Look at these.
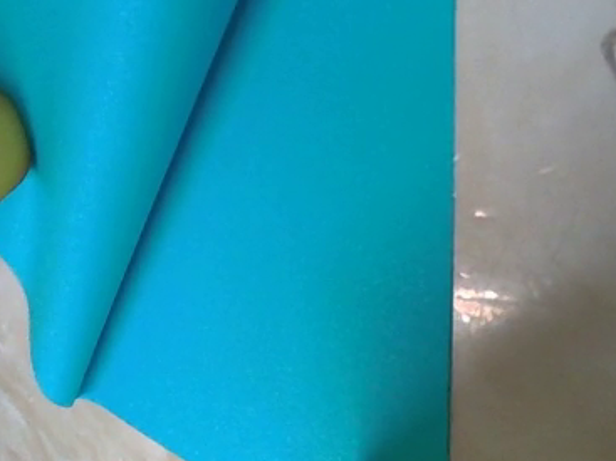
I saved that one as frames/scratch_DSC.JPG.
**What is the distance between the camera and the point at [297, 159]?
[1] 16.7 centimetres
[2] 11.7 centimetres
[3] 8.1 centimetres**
3

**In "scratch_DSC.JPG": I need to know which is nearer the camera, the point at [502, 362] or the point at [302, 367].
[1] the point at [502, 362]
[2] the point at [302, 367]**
1

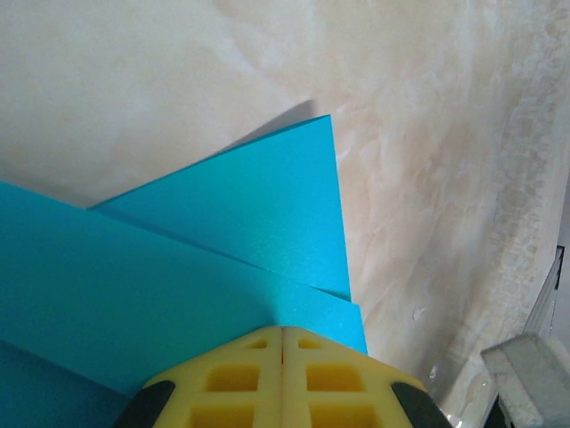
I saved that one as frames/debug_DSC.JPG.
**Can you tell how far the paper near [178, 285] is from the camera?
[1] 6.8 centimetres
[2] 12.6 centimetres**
1

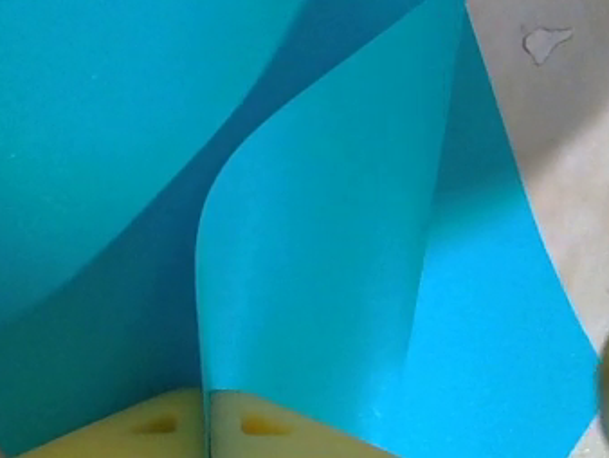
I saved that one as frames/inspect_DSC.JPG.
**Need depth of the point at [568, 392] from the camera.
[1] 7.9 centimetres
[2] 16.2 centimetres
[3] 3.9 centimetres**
2

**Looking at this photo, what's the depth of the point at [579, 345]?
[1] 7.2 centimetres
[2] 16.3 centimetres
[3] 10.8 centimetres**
2

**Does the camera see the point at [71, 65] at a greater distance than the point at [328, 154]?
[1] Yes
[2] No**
2

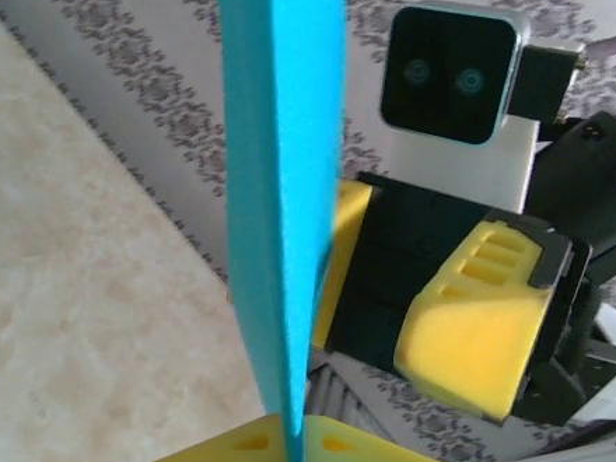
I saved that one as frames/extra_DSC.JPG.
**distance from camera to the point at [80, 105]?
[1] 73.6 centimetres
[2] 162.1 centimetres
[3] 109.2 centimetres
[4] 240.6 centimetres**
1

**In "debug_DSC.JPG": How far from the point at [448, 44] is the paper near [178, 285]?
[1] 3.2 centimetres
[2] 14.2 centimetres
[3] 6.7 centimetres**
2

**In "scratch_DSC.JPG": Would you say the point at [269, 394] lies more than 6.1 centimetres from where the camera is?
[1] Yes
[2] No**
1

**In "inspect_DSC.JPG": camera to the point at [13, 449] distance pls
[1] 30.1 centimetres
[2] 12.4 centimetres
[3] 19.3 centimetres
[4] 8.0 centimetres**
4

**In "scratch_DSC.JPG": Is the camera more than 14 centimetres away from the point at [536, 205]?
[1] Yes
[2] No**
2

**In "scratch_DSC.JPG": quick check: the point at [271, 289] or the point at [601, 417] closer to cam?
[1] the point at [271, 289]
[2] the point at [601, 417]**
2

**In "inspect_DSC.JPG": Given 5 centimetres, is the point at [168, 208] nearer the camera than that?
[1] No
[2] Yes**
1

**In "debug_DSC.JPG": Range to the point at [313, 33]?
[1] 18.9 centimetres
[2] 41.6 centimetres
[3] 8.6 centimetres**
3

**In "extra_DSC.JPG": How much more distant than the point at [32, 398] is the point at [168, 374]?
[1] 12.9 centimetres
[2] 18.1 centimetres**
1

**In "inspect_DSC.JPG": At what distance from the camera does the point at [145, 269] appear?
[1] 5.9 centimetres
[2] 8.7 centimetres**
2

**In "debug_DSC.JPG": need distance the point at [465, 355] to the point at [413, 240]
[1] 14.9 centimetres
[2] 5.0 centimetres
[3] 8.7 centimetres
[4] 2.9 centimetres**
1

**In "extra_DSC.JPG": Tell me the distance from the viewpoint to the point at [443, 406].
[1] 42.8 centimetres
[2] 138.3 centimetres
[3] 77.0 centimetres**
3

